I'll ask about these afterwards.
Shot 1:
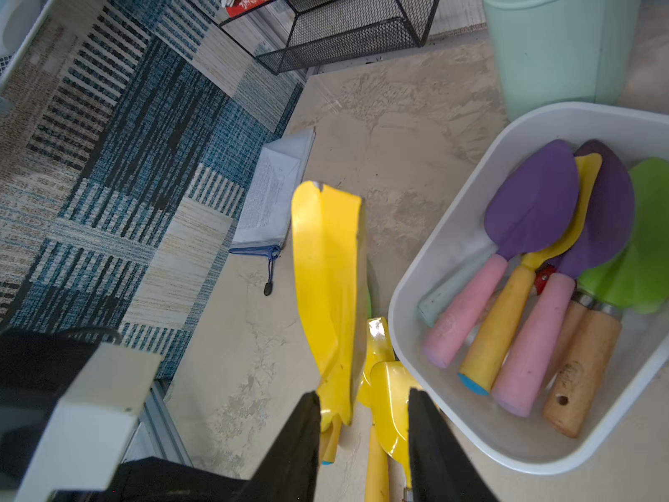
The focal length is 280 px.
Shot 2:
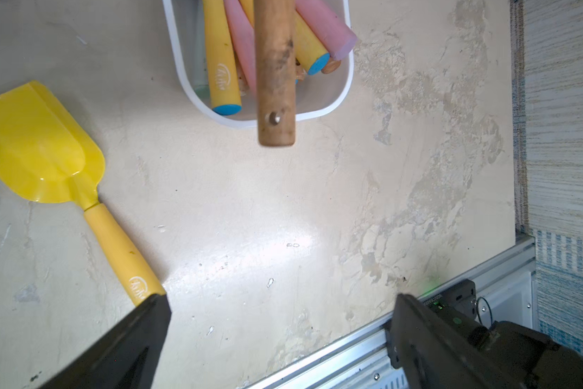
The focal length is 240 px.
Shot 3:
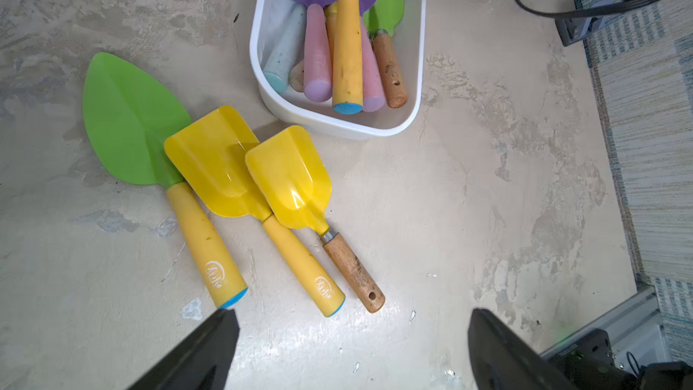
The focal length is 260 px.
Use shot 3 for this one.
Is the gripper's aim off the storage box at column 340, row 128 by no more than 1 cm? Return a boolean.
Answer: false
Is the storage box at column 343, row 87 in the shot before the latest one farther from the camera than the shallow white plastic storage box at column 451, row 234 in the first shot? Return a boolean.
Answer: false
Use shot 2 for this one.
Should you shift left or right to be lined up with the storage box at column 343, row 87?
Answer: right
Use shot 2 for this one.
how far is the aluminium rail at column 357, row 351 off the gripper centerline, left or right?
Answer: 11.0 cm right
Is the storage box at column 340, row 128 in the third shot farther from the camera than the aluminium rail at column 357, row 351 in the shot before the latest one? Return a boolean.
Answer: false
